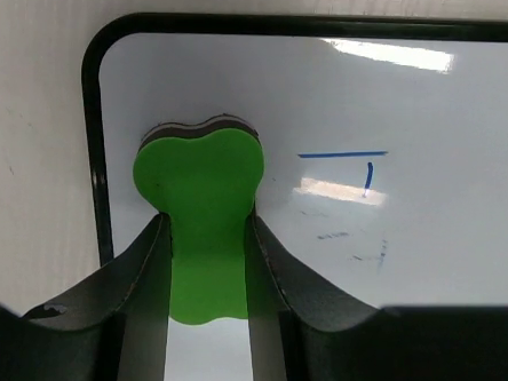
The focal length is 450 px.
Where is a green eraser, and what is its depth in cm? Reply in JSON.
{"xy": [197, 172], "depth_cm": 13.9}
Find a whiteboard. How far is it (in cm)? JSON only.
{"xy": [465, 126], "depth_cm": 14.8}
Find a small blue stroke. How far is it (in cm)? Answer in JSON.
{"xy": [352, 153], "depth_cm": 15.5}
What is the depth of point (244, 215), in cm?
14.5
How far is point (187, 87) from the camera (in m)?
0.150
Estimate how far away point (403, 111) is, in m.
0.148
